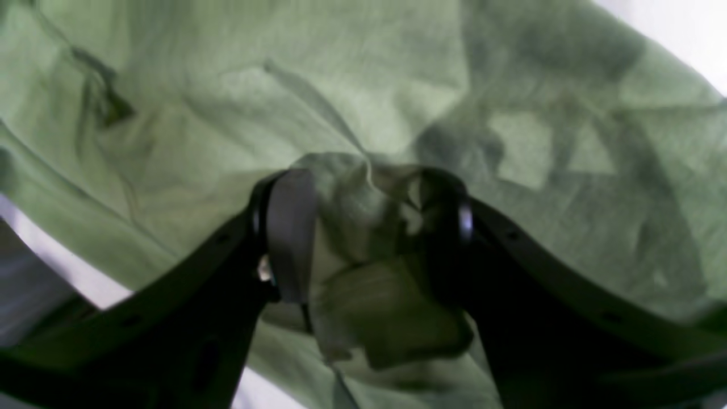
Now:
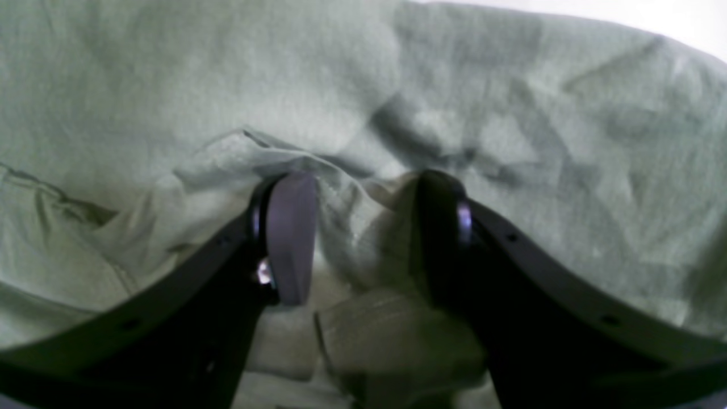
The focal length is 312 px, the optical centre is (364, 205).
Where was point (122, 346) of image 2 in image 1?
on the gripper
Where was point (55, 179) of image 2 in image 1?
out of view
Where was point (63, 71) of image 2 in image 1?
out of view
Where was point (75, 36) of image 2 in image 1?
out of view
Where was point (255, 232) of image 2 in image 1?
on the gripper
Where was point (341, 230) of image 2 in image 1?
moved
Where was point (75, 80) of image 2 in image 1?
out of view
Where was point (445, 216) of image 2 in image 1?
on the gripper
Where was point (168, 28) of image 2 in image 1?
out of view
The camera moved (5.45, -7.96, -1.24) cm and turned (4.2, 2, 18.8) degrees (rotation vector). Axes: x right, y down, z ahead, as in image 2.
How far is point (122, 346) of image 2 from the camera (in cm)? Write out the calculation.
In image 1: it moves with the camera, so can't triangulate
Depth by eye ≈ 4.8 cm
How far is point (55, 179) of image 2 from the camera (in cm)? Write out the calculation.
In image 1: out of view, so can't triangulate
Depth by eye ≈ 10.9 cm
